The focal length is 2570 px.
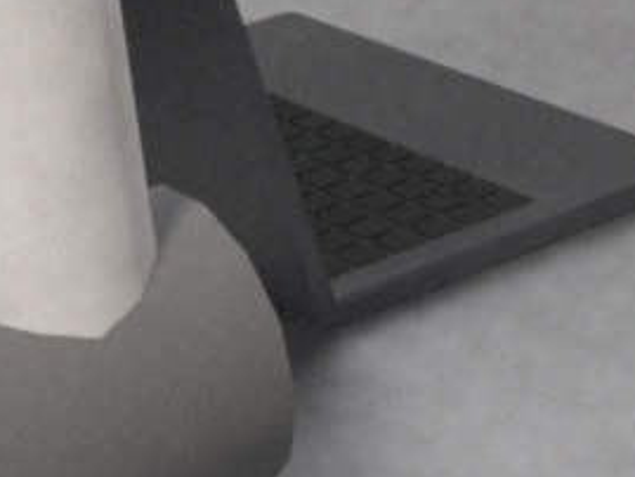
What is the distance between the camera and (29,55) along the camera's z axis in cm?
67.6

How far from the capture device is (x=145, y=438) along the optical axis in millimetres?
710

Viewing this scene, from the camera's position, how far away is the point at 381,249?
3.366 feet

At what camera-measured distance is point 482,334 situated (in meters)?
0.98

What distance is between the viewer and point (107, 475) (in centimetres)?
70.4

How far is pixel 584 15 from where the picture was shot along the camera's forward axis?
51.44 inches
